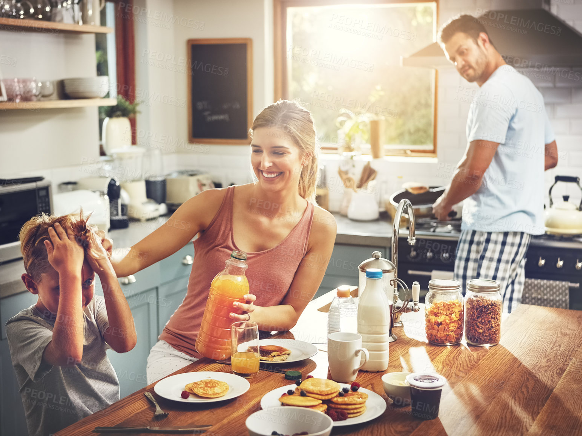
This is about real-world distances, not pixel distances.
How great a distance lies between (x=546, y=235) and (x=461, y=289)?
0.66 m

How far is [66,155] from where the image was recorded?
143 inches

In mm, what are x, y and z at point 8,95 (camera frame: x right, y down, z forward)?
(-1342, -580, 3089)

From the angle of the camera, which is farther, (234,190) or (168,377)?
(234,190)

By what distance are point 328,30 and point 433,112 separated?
2.90 ft

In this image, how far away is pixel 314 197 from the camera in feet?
7.56

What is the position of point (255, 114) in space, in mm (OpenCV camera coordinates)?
(-235, -691, 4345)

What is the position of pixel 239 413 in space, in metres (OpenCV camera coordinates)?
(-0.11, 0.42, 1.38)

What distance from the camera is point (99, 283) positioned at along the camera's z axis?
2.93 metres

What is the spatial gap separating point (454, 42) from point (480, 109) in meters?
0.35

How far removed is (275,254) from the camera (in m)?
2.08

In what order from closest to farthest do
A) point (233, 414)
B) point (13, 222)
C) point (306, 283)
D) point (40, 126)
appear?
point (233, 414), point (306, 283), point (13, 222), point (40, 126)

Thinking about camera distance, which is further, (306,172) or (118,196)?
(118,196)

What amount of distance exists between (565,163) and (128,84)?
2.76 metres

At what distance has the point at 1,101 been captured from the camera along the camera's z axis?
2982mm

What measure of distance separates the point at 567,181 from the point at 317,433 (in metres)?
2.73

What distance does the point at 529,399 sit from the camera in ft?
4.89

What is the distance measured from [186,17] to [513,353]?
3446 millimetres

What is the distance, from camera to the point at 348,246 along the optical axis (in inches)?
140

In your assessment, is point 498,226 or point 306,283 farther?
point 498,226

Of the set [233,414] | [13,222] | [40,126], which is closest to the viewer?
[233,414]

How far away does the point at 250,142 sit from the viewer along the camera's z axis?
14.5 ft

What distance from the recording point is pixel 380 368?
1644 mm
